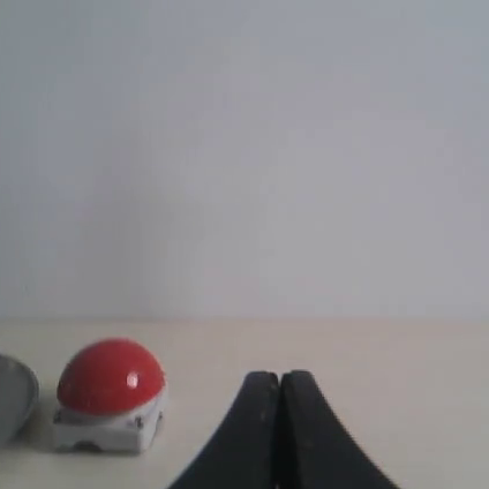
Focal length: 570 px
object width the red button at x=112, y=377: 9 centimeters
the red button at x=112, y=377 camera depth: 48 centimeters
